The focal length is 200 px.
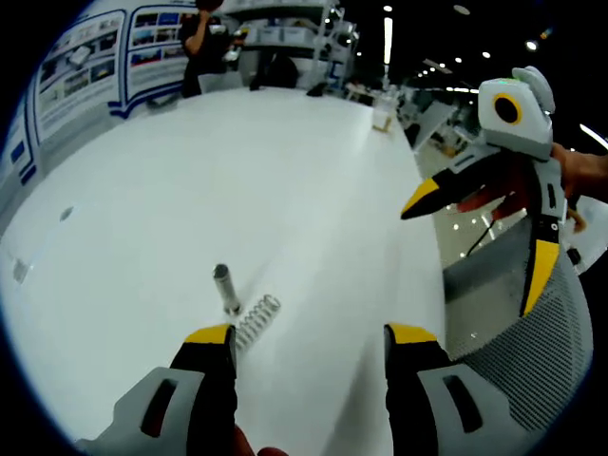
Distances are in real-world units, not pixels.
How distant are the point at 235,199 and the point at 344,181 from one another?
0.179m

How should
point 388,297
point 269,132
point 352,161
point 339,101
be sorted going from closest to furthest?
1. point 388,297
2. point 352,161
3. point 269,132
4. point 339,101

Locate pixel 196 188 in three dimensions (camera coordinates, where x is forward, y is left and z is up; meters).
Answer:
(0.253, 0.159, 0.063)

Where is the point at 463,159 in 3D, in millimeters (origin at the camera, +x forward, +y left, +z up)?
(144, -153, 72)

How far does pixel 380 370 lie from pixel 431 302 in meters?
0.102

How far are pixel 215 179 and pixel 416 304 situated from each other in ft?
1.030

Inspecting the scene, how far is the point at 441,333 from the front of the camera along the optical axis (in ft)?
0.517

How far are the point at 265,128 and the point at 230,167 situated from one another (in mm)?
229

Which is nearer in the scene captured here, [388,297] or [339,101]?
[388,297]

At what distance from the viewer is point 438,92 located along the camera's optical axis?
424.2 centimetres

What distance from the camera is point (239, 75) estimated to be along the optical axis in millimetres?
1163

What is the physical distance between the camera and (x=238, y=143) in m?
0.375

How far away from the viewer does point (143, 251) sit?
0.167 m

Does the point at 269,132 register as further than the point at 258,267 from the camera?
Yes

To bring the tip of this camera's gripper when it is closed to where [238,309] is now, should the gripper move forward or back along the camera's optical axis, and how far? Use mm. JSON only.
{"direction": "forward", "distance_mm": 36}

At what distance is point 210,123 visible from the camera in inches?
18.25

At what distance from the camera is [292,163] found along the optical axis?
340 millimetres

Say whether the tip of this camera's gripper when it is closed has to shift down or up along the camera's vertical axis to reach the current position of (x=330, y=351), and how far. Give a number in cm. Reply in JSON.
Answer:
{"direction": "down", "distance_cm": 3.6}

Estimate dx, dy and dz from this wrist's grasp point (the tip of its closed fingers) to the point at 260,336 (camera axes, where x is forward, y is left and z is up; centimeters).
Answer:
(2.5, 4.0, -2.3)

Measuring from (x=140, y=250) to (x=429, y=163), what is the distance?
3.683m

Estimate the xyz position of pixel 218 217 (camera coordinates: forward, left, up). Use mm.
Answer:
(223, 104, 18)

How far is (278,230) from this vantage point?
224mm

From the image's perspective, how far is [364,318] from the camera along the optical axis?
0.165m

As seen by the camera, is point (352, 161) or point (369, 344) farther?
point (352, 161)

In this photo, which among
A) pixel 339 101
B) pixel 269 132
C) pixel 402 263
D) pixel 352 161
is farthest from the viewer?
pixel 339 101

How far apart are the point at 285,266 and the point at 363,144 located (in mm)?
441

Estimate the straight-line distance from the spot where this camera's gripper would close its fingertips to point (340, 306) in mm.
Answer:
63
